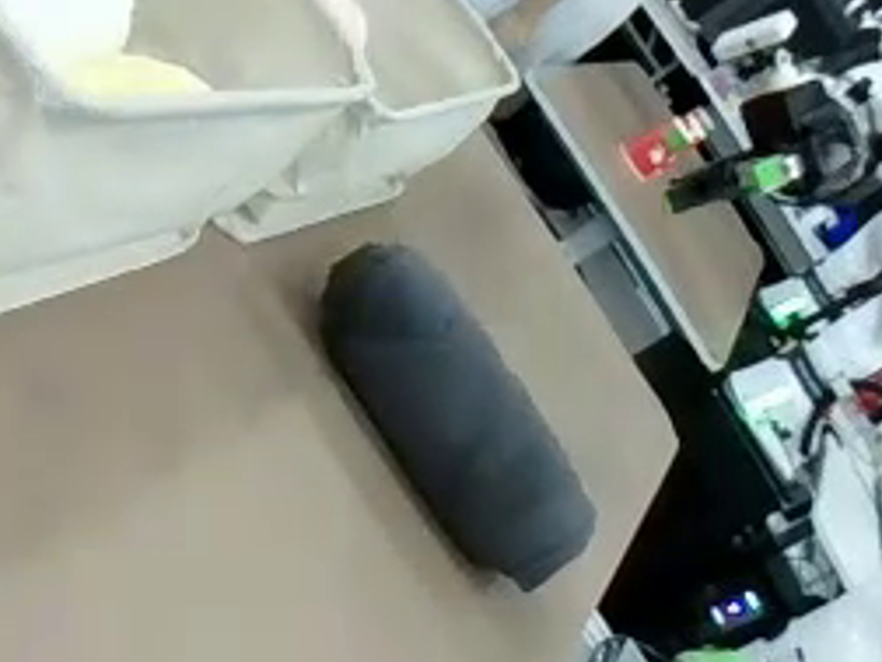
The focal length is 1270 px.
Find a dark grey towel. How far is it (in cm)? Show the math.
Pixel: (481, 457)
Edges: (350, 254), (555, 572)
Apparent size = √((555 - 350)² + (572 - 254)²) = 378 px
Actual size ≈ 21.0 cm
Depth = focal length × actual size / apparent size = 1270 × 21.0 / 378 = 70.6 cm
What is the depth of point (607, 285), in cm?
207.6
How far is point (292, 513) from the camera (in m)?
0.604
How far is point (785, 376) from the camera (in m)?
2.036
